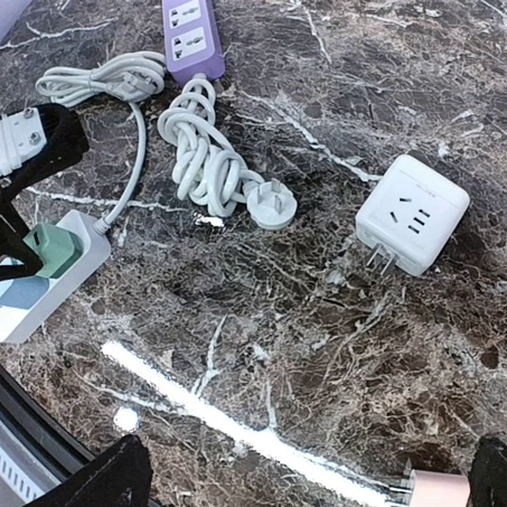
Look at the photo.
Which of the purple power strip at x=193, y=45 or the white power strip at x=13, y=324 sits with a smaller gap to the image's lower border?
The white power strip.
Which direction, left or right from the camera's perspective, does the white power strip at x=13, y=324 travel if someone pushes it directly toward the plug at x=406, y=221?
Right.
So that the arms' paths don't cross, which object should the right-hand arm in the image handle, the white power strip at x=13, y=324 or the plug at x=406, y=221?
The plug.
